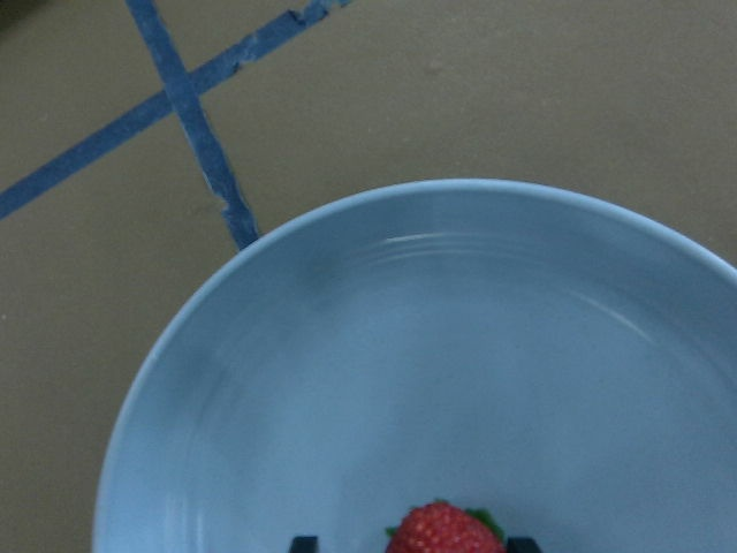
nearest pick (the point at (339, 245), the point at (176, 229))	the point at (339, 245)
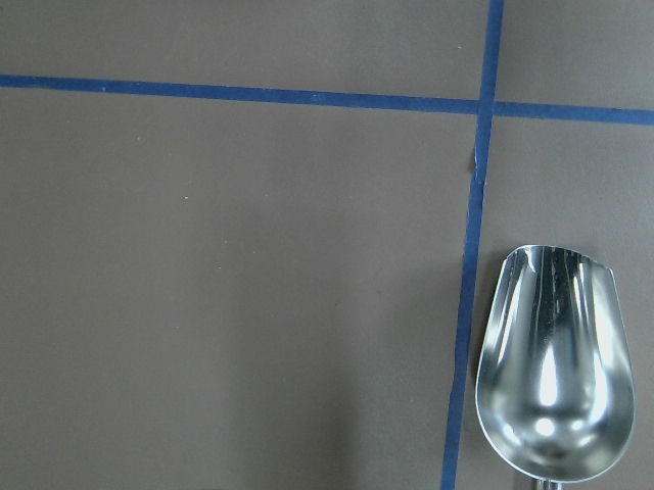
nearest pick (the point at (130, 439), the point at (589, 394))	the point at (589, 394)
